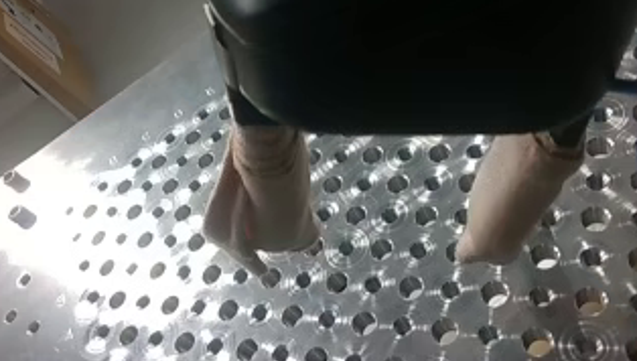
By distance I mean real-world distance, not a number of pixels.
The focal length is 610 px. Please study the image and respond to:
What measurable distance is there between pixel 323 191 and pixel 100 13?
198.2cm

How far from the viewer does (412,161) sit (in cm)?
23.7

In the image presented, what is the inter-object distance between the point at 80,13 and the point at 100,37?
22.5 centimetres

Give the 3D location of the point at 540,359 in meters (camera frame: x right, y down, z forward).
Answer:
(0.064, 0.052, 0.175)

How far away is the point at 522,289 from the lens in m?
0.19

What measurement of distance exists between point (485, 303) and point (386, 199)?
2.29 inches

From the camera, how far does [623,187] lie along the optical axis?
19.4 cm

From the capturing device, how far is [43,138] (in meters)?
1.51

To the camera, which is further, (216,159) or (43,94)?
(43,94)

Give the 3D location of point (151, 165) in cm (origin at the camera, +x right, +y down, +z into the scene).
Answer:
(-8.1, -0.7, 30.5)

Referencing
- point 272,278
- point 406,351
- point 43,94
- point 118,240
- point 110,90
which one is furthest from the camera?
point 110,90

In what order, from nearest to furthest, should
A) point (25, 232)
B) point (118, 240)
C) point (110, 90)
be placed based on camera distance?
point (118, 240)
point (25, 232)
point (110, 90)

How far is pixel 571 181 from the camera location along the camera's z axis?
203 mm

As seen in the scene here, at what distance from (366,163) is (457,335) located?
0.08 metres

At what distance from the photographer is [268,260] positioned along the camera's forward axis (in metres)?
0.24

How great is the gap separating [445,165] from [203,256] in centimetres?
10.5

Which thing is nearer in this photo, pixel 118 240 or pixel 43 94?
pixel 118 240

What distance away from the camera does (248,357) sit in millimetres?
220

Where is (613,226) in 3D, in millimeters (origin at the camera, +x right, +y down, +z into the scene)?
(92, 14, 188)

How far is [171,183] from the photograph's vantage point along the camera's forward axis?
0.29 meters

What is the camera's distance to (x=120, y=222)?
29.0 cm

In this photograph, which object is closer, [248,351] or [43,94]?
[248,351]

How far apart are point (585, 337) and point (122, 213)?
208 millimetres
